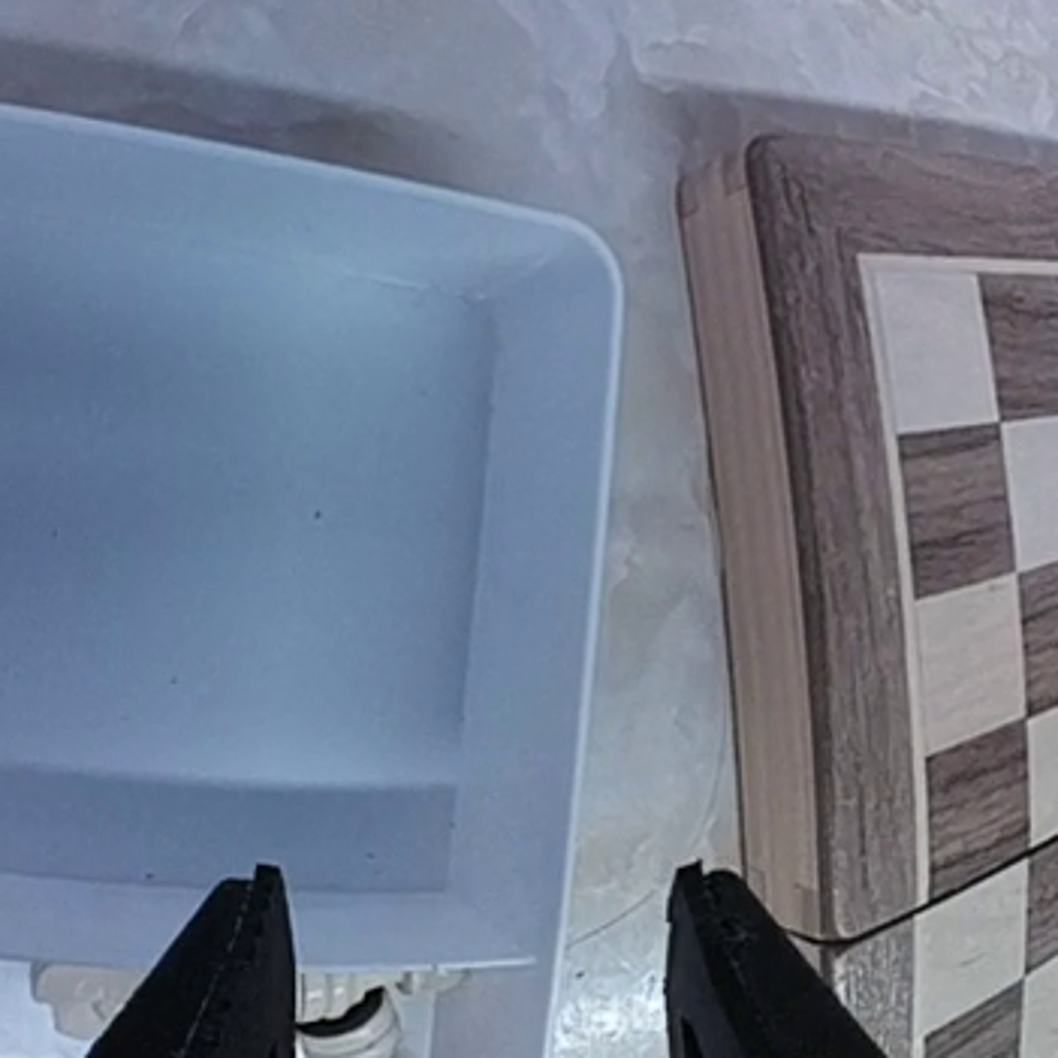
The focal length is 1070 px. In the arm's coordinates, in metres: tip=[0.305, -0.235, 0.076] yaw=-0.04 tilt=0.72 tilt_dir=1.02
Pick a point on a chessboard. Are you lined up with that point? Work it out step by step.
Chessboard: at (1053, 990)
Going straight down, the gripper lands at: (304, 794)
Offset right in the image: about 0.155 m
Offset up in the image: about -0.066 m
Image right, in the arm's axes = (cos(yaw), sin(yaw)) = (cos(-0.04), sin(-0.04)) = (0.999, -0.040)
Image up, in the arm's axes = (-sin(yaw), cos(yaw)) = (0.040, 0.999)
Move = offset right * image right + offset up * image up = 0.155 * (0.999, -0.040) + (-0.066) * (0.040, 0.999) = (0.152, -0.072) m
New position = tip + move = (0.305, -0.235) + (0.152, -0.072) = (0.457, -0.307) m
Distance to move = sqrt(0.152^2 + (-0.072)^2) = 0.168 m
Lined up (within 0.02 m)? 0.168 >= 0.02, so no
